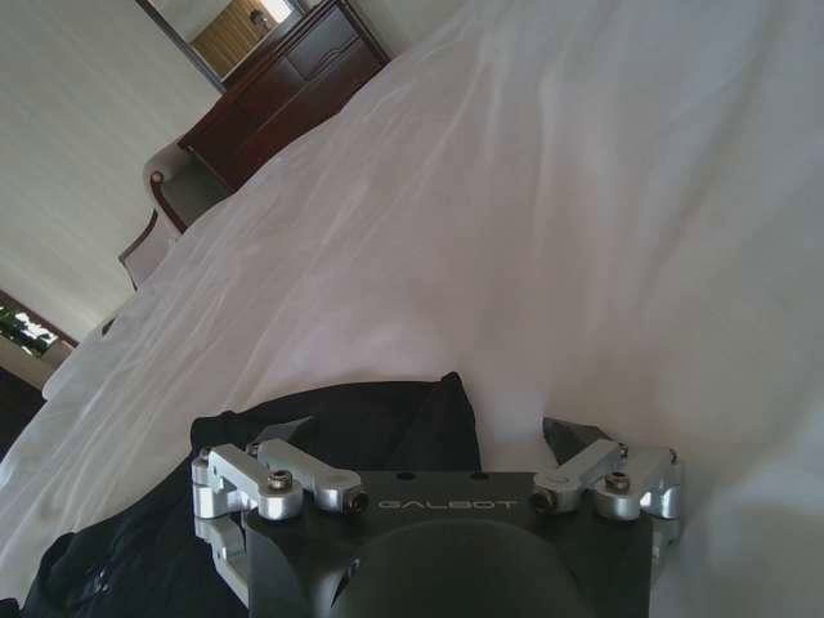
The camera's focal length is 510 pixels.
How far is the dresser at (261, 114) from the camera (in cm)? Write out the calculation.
Actual size ≈ 113.8 cm
Endpoints: (204, 165), (364, 25)
Size in pixels = √((364 - 204)² + (165 - 25)²) = 213 px
Distance = focal length × actual size / size in pixels = 510 × 113.8 / 213 = 272.5 cm
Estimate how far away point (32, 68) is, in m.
2.916
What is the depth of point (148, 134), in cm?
313.7
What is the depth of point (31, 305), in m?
3.798
